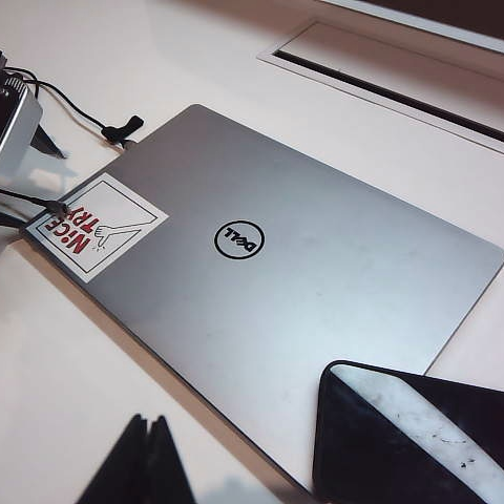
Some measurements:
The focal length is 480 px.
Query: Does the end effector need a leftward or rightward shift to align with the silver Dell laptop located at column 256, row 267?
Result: Right
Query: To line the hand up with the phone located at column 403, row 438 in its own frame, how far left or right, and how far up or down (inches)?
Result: Right: 4.9 in; down: 6.0 in
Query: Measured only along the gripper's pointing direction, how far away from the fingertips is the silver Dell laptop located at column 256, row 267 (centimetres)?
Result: About 24.5 cm
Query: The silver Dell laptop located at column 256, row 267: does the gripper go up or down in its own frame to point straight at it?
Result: Down
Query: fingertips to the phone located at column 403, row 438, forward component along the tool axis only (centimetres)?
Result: About 11.7 cm
